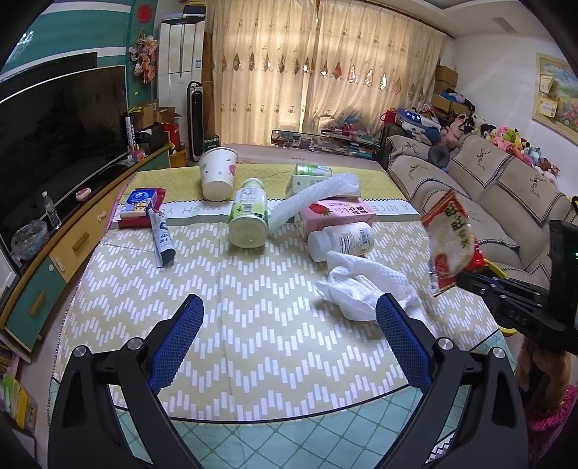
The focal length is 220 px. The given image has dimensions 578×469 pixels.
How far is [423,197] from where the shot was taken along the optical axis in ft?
4.558

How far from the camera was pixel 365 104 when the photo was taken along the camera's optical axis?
234.6 cm

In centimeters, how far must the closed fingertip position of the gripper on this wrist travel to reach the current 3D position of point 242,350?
10.7

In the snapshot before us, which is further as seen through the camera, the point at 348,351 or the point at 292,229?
the point at 292,229

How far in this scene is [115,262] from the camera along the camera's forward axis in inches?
9.71

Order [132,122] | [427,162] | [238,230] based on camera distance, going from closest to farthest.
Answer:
[238,230] < [132,122] < [427,162]

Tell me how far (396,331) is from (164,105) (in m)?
2.699

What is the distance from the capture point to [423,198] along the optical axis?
139.4cm

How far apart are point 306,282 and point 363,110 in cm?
288.6

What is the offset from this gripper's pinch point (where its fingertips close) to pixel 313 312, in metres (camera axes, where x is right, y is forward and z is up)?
(0.029, 0.106, -0.048)

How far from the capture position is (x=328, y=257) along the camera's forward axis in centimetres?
25.6

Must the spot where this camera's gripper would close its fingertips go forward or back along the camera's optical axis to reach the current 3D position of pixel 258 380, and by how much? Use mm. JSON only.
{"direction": "forward", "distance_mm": 41}

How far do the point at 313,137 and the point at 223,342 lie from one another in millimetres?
2641

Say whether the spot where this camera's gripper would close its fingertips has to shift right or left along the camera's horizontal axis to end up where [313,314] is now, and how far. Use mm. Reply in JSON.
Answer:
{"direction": "right", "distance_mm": 30}

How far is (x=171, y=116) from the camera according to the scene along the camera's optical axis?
1.815 m

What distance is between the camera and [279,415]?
14.7 cm

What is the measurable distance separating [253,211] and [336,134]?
257.3 centimetres

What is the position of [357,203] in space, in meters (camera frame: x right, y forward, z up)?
(0.118, 0.356, 0.057)

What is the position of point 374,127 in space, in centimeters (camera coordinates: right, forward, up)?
(113.0, 245.6, 142.5)

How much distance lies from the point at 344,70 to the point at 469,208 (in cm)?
216.5

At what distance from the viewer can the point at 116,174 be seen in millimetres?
1220

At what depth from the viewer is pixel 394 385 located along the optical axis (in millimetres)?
169

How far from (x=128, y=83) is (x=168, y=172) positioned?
6.848ft

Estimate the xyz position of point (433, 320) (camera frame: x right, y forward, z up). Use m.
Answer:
(0.191, 0.230, -0.108)

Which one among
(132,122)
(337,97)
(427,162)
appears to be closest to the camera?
(132,122)

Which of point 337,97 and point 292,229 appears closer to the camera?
point 292,229

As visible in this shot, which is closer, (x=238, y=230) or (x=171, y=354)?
(x=171, y=354)
